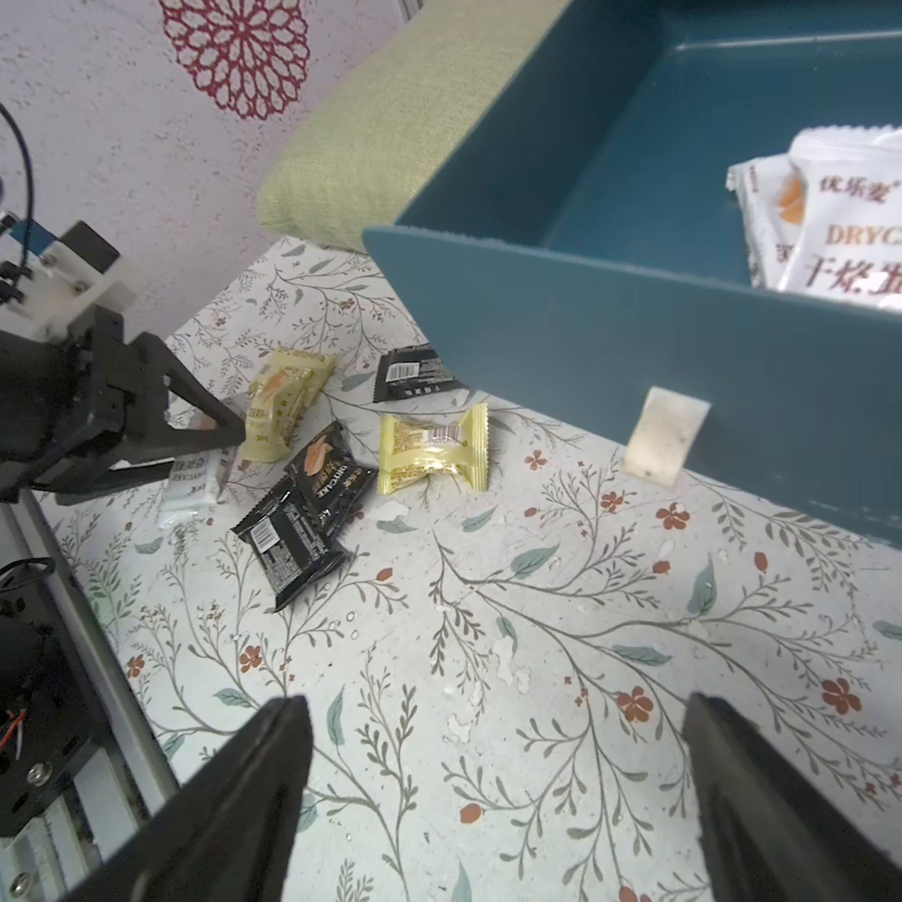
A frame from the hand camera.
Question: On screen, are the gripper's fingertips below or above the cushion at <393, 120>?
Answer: The gripper's fingertips appear below the cushion at <393, 120> in the shot.

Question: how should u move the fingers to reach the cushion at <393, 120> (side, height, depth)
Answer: Roughly 82 mm left, 121 mm up and 388 mm forward.

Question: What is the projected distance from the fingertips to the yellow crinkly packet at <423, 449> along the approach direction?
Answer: 234 mm or so.

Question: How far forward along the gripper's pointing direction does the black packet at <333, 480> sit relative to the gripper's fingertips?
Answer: About 243 mm along the axis.

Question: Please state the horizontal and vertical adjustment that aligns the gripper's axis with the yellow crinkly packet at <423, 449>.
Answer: To center the yellow crinkly packet at <423, 449> on the tool axis, the gripper moves 50 mm left and 65 mm down.

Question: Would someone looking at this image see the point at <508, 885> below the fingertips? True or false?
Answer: True.

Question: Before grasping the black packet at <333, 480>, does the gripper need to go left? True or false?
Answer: True

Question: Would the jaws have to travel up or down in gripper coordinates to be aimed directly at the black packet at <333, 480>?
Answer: In the gripper frame, the vertical direction toward the black packet at <333, 480> is down.

